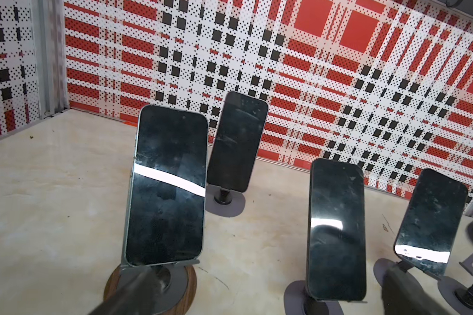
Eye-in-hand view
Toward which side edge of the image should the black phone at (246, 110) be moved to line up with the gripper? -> right
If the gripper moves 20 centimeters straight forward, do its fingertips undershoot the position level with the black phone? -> yes
